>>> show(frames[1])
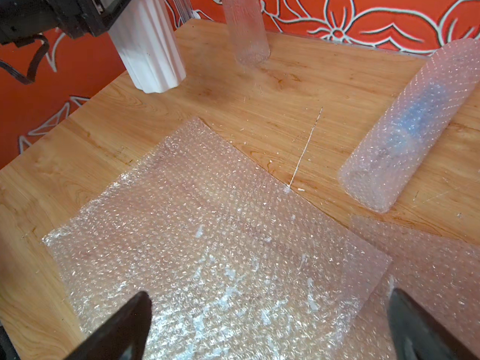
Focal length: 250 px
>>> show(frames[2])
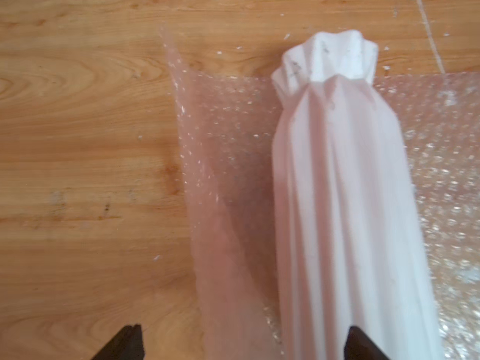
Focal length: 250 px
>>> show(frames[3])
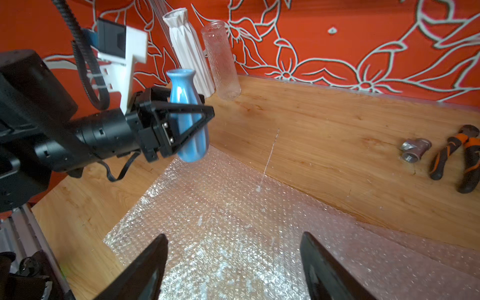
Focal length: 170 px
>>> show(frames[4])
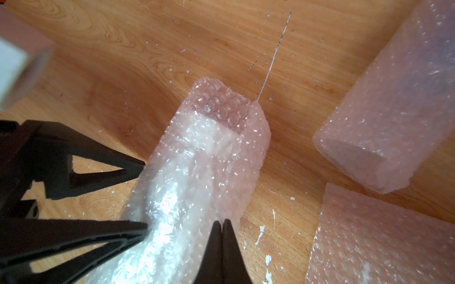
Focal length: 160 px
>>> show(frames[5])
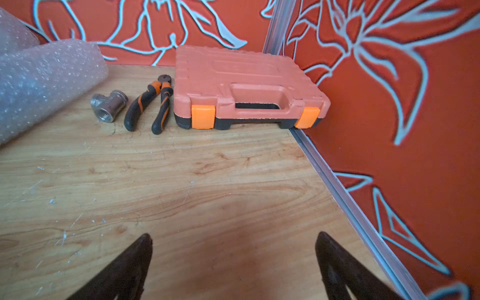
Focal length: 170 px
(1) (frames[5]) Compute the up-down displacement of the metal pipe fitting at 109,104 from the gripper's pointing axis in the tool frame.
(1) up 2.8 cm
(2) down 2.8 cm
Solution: 1
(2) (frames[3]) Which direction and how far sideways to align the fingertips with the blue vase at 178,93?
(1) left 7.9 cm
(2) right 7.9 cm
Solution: 1
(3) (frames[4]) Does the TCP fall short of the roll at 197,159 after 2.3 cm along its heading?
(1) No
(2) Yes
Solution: 2
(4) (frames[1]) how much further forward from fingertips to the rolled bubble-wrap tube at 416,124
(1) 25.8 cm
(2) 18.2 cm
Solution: 1
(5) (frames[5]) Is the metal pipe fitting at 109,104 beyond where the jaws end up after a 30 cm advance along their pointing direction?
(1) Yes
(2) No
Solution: 2
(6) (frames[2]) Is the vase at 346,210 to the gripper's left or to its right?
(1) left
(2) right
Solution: 2
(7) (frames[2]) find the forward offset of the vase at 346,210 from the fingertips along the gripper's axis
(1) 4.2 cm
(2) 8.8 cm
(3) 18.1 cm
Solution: 1
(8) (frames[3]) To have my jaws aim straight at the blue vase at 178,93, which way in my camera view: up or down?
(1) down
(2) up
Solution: 2
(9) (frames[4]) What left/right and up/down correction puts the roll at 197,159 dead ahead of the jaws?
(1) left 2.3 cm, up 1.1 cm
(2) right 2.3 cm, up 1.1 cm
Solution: 1
